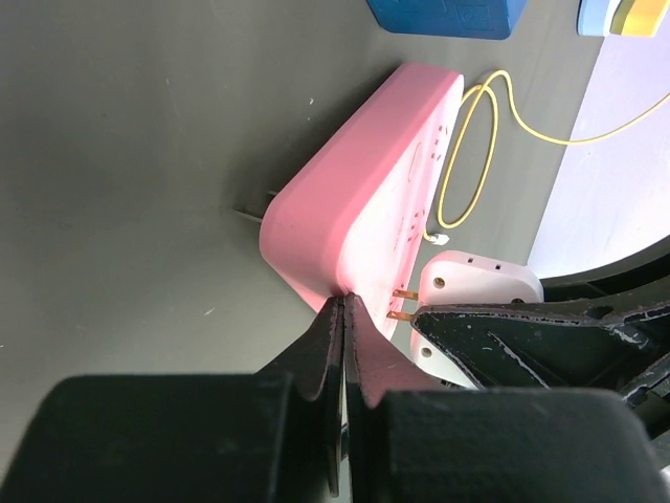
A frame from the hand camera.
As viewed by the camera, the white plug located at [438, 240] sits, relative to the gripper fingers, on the right.
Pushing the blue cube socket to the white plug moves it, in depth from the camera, farther
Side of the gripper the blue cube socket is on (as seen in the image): right
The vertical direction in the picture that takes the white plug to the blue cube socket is up.
